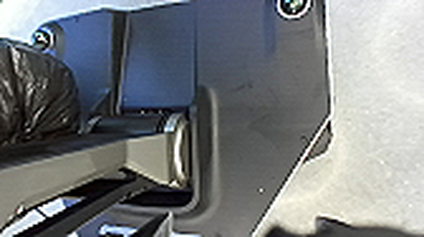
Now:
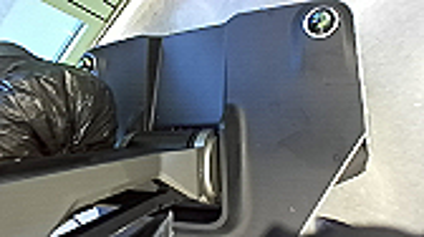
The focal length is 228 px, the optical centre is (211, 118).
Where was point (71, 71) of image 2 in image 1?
[20, 49]
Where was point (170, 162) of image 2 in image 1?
[138, 149]
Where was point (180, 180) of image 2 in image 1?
[149, 167]
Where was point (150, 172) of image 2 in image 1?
[116, 161]
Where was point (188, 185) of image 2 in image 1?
[157, 171]
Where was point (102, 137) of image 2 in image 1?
[60, 124]
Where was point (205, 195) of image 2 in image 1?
[176, 180]
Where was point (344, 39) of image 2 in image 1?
[315, 19]
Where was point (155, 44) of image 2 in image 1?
[120, 19]
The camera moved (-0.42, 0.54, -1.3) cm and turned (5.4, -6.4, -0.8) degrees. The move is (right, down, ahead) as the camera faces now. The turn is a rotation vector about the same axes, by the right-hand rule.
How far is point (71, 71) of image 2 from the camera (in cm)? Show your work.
Same point in image 1: (20, 49)
Lens distortion: small
With the camera's turn undone = (20, 49) rotated by (-5.4, 6.4, 0.8) degrees = (64, 74)
Parallax in x = 64 - 71 = -7 px, too small to triangulate
Depth ≈ 32.6 cm
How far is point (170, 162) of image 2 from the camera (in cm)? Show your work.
Same point in image 1: (138, 149)
Lens distortion: small
With the camera's turn undone = (138, 149) rotated by (-5.4, 6.4, 0.8) degrees = (164, 169)
Parallax in y = 169 - 162 = 7 px, too small to triangulate
Depth ≈ 28.7 cm
